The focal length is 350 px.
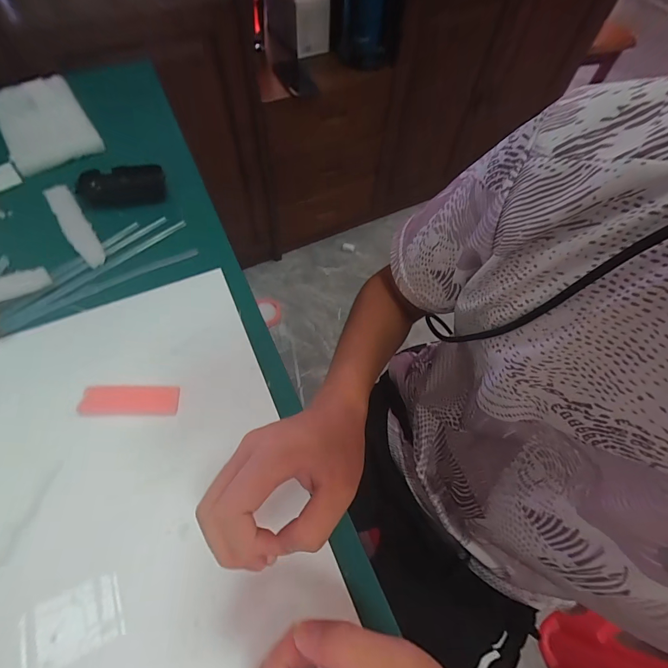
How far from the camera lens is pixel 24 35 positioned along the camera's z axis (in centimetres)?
60.1

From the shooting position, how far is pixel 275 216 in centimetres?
127.7

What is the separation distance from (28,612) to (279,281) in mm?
1146

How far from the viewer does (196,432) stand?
0.345m

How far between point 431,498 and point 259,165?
1028 mm

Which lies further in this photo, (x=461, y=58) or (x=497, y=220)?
(x=461, y=58)

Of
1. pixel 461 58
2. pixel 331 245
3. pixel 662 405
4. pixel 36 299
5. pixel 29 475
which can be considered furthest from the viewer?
pixel 331 245

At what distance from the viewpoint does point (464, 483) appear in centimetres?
37.4

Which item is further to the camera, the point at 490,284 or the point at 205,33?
the point at 205,33

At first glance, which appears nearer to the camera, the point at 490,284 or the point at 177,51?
the point at 490,284

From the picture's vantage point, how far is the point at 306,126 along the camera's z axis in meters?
1.024

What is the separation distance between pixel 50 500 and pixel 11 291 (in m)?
0.235

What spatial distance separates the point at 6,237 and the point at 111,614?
460mm

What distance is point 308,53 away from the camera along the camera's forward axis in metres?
0.995

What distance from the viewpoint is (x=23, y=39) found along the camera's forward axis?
1.984ft

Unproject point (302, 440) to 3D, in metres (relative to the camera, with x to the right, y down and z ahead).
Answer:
(-0.020, 0.067, 0.223)

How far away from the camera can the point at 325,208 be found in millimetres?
1328

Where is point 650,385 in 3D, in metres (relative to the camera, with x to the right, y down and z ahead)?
(0.158, 0.026, 0.177)

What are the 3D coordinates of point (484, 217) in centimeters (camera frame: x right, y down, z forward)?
(10.2, -7.9, 24.0)

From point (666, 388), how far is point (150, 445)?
384mm

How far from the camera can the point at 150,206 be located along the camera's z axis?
480 millimetres

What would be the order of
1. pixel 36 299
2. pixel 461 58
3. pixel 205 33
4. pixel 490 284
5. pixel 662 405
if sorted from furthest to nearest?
pixel 461 58
pixel 205 33
pixel 36 299
pixel 490 284
pixel 662 405

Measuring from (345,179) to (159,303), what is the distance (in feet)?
3.394
